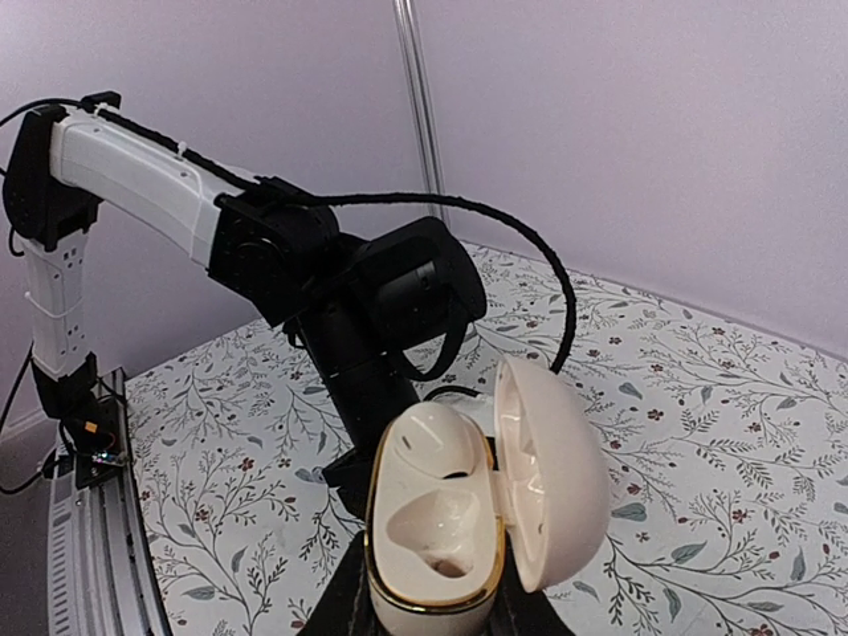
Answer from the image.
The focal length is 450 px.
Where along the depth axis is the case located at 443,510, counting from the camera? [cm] Estimated at 7.5 cm.
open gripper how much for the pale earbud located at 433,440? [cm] Around 1.5 cm across.
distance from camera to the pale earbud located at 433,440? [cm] 8.3 cm from the camera.
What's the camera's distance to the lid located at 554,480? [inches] 2.4 in, roughly.
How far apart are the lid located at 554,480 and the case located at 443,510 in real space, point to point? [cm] roughly 2.4 cm
